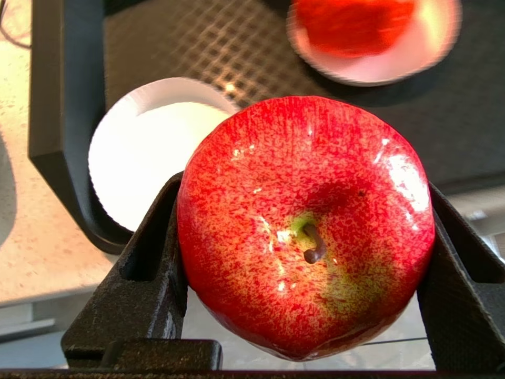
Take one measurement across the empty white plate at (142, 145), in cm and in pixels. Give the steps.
True size ≈ 10.1 cm
Endpoints: (98, 198), (198, 81)
Size in the image = √((198 - 98)² + (198 - 81)²) = 154 px
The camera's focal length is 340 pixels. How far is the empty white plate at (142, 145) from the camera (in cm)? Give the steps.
Distance from the camera = focal length · true size / size in the image = 340 · 10.1 / 154 = 22.3 cm
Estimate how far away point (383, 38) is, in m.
0.22
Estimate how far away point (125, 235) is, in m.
0.23
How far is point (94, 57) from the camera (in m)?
0.26
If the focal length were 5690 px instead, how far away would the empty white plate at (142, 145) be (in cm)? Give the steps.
Distance from the camera = focal length · true size / size in the image = 5690 · 10.1 / 154 = 373.2 cm
